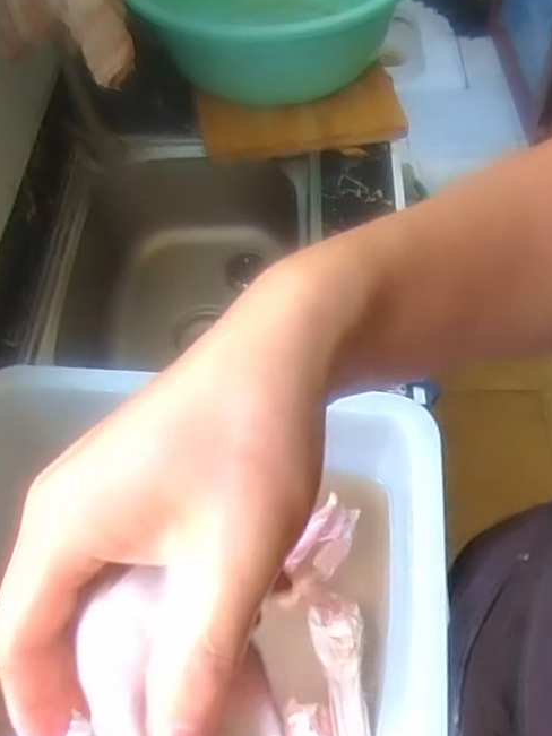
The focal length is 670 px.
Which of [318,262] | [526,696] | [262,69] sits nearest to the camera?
[318,262]

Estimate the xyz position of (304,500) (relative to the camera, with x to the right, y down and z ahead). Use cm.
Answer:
(0.8, 3.6, 18.4)

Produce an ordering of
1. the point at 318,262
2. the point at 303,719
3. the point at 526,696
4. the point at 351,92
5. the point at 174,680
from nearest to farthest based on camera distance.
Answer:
the point at 174,680
the point at 318,262
the point at 526,696
the point at 303,719
the point at 351,92

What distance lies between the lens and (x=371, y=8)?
836 mm

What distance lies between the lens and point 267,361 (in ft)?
0.613

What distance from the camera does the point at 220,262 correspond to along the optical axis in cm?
101.3

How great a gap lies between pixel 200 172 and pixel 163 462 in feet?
2.677

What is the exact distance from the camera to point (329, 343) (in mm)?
198

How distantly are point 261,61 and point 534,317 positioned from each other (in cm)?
72.0

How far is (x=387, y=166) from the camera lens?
3.133 ft

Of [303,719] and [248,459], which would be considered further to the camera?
[303,719]

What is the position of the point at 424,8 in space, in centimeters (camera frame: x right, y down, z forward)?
(57.0, -137.8, 253.1)

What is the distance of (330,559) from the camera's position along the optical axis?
570 millimetres

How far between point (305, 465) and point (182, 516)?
0.036m

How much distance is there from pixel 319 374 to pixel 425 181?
80.27 inches

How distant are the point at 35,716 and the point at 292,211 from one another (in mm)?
871

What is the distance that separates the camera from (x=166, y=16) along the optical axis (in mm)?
821

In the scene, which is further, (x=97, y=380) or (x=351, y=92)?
(x=351, y=92)

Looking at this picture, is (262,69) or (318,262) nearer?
(318,262)

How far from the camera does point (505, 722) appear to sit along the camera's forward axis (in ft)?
1.092

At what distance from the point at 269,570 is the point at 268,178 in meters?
0.843

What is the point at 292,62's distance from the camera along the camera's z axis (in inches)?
34.41

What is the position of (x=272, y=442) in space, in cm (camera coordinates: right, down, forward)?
(-0.1, 2.0, 18.2)
